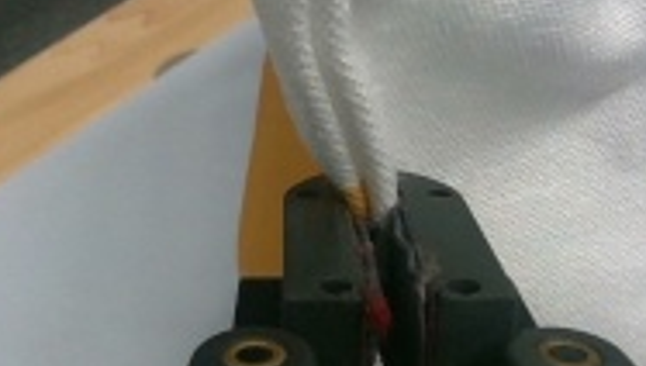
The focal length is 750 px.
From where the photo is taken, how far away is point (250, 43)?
39.6 cm

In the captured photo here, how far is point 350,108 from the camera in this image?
0.10 metres

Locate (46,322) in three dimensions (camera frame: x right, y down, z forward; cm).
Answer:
(-10.8, 5.5, 28.8)

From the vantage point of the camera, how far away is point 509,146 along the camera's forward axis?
15.9 cm

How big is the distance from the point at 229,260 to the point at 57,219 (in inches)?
3.15

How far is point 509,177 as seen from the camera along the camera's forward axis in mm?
161

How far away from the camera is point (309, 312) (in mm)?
80

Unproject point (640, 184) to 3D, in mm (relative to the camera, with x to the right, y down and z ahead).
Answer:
(72, 1, 173)

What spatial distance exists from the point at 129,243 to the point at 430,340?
9.86 inches

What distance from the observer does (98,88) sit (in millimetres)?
402

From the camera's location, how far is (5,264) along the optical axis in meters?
0.31

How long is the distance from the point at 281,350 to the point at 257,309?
0.053 feet

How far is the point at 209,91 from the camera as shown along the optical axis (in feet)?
1.22

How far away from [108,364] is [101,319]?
0.80 inches

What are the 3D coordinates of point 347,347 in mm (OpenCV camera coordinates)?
(3, 18, 81)

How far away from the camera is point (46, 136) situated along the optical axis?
379 millimetres
